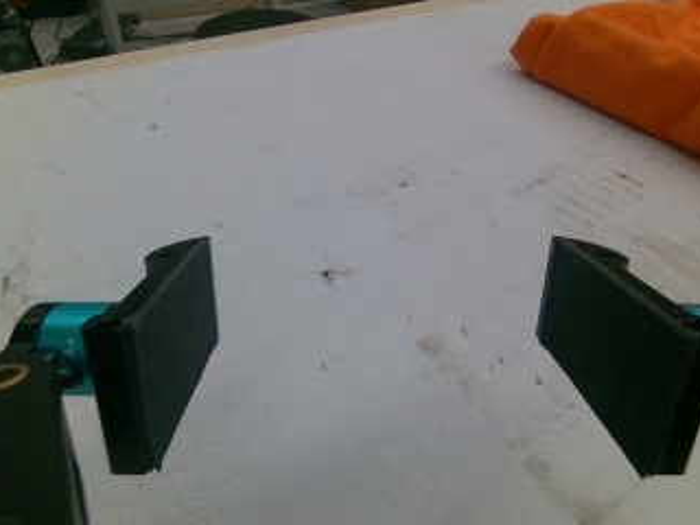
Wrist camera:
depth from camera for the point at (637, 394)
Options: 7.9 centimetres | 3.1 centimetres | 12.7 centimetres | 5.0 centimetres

7.9 centimetres

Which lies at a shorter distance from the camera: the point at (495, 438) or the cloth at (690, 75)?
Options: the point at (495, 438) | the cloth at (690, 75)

the point at (495, 438)

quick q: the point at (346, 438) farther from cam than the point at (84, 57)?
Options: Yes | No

No

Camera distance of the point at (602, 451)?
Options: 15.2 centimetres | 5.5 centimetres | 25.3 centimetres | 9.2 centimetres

15.2 centimetres

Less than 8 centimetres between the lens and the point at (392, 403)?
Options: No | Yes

No

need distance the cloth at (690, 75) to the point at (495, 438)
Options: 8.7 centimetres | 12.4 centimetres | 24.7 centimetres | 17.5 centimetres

24.7 centimetres

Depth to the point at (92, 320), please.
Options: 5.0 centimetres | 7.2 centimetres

7.2 centimetres

